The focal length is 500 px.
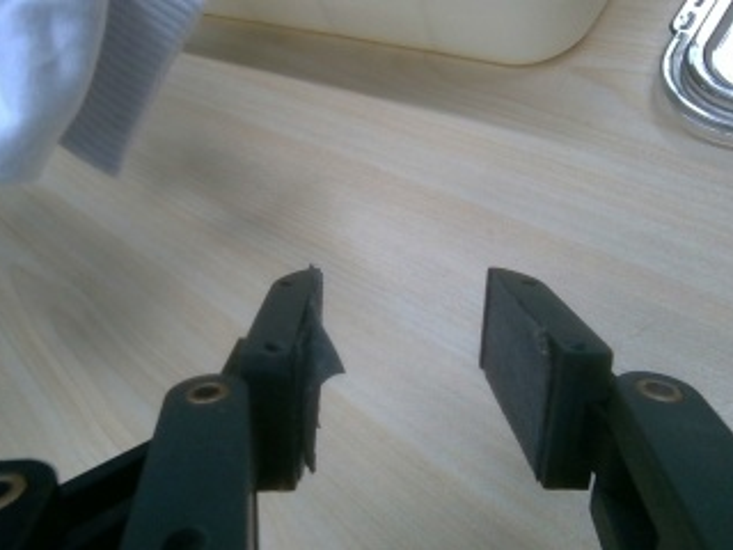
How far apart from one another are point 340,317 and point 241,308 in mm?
43

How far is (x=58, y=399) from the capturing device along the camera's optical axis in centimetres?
20.3

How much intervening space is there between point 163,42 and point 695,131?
177 mm

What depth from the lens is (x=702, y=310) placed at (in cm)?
14.1

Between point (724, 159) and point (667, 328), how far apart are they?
6.2 centimetres

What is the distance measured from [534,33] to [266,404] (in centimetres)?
17.5

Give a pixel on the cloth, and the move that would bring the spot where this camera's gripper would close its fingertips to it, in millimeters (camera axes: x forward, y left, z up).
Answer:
[1, 81], offset (21, 107, 60)

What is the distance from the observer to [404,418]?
154 millimetres

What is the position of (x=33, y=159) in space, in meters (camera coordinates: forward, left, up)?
(0.142, 0.097, 0.034)

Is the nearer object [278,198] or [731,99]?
[731,99]

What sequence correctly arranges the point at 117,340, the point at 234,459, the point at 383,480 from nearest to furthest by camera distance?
the point at 234,459 → the point at 383,480 → the point at 117,340

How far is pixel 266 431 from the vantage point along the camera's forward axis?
73mm

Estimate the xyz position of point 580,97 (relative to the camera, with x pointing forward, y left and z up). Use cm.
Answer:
(18.7, -8.0, 6.7)

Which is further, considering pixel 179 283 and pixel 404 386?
pixel 179 283

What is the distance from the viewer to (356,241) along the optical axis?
190mm

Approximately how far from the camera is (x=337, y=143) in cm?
21.7

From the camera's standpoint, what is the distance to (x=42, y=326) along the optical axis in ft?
0.74

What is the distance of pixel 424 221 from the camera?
18.5 cm
